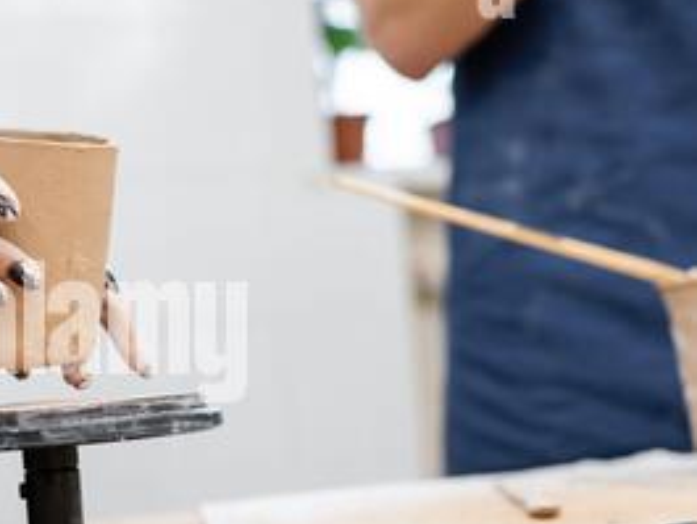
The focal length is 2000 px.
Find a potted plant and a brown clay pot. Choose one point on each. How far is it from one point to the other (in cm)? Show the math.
Potted plant: pixel (337, 64), depth: about 283.8 cm
Brown clay pot: pixel (48, 240), depth: about 103.7 cm
Difference in the image plane: about 50.8 cm
Depth difference = 283.8 - 103.7 = 180.1 cm
Distance = sqrt(difference in the image plane^2 + depth difference^2) = sqrt(50.8^2 + 180.1^2) = 187.1 cm
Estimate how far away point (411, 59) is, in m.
1.543
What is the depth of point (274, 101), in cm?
239.6
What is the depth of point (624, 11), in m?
1.548
